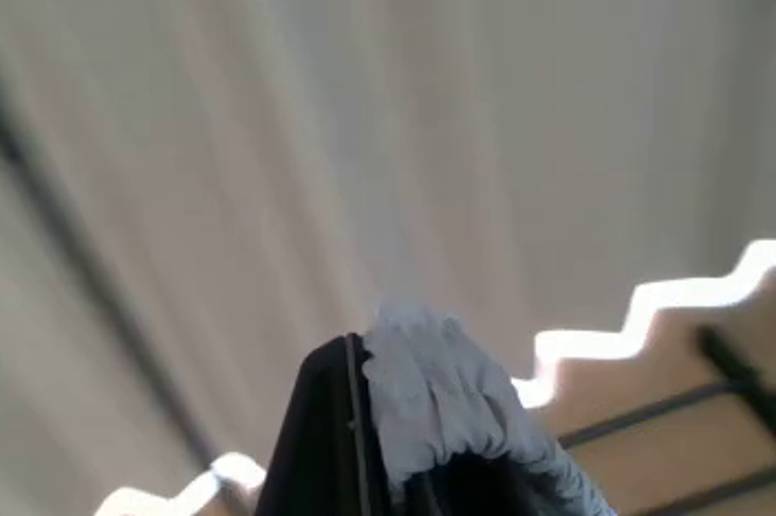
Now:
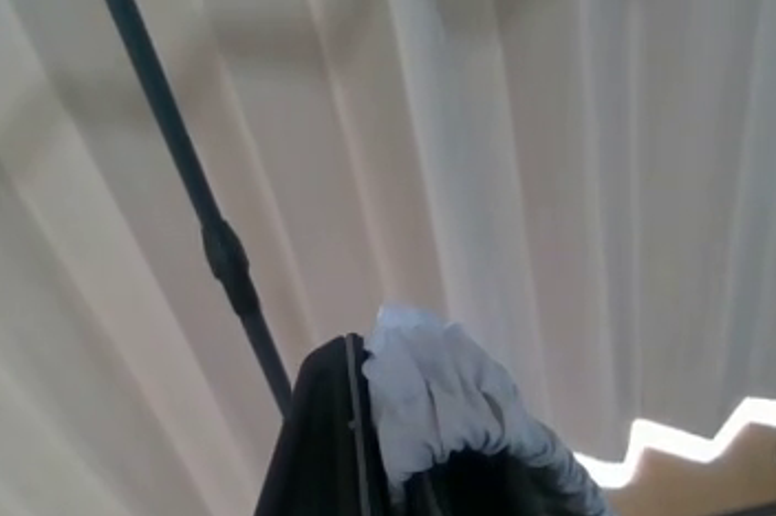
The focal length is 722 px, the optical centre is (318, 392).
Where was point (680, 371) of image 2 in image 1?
[583, 255]
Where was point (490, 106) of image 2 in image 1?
out of view
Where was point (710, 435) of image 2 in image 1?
[619, 328]
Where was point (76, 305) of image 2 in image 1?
out of view
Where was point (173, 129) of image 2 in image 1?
out of view
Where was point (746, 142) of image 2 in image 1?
out of view
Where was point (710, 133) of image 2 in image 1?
out of view
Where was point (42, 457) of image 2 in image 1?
out of view
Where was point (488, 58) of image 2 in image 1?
out of view
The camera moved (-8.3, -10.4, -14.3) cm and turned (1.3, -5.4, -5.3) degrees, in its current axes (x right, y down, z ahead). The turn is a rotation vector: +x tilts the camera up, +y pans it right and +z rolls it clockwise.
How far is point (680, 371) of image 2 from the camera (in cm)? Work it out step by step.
Match in image 1: (583, 255)
Lens distortion: small
Without the rotation = (583, 255) rotated by (-1.3, 5.4, 5.3) degrees = (673, 296)
Disparity in y = 296 - 371 = -75 px
Pixels from centre = 296 - 392 = -96 px
Depth = (focal length * move down - pixels from centre * move ahead) / disparity = (722 * (-10.4) - (-96) * (-14.3)) / (-75) = (-7508.8 - 1372.8) / (-75) = -8881.6 / (-75) = 118.4 cm
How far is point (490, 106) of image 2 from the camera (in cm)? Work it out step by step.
Match in image 1: out of view, so can't triangulate
Depth by eye ≈ 85.2 cm
